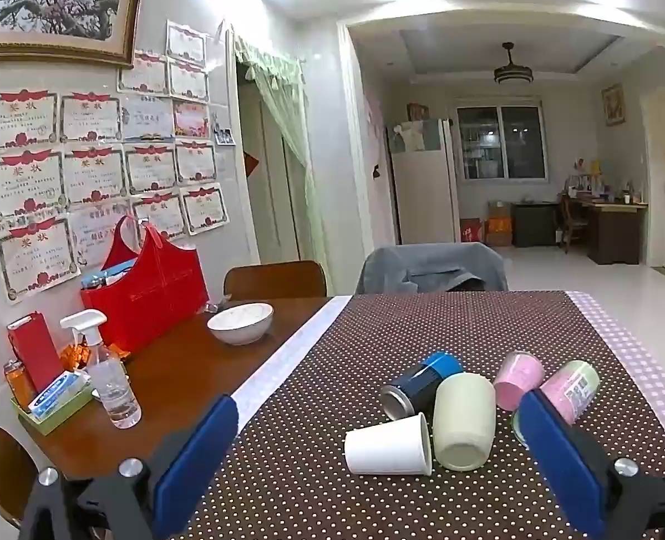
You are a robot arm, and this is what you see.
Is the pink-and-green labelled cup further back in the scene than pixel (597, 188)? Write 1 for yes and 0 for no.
0
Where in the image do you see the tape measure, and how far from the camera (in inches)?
I can't find the tape measure in this picture.
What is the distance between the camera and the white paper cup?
The range from the camera to the white paper cup is 12.3 inches.
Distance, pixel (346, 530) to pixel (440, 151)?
Pixel (346, 530) and pixel (440, 151) are 157.0 inches apart.
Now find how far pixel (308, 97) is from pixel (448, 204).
Straight-line distance, pixel (448, 204) to pixel (308, 97): 84.8 inches.
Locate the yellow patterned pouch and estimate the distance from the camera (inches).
I can't find the yellow patterned pouch in this picture.
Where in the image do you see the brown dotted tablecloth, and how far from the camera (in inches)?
(374, 526), 10.4 inches
